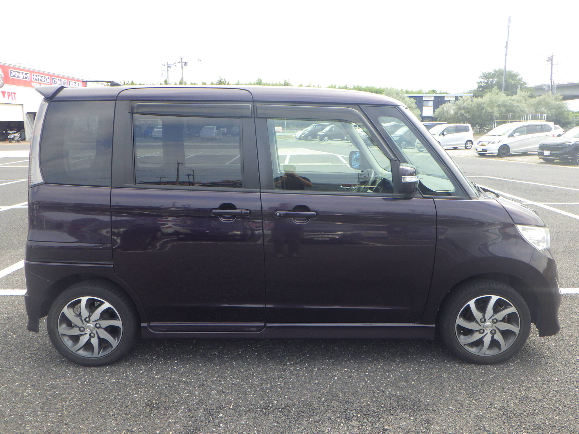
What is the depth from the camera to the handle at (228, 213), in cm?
268.5
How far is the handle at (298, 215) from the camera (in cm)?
268.7
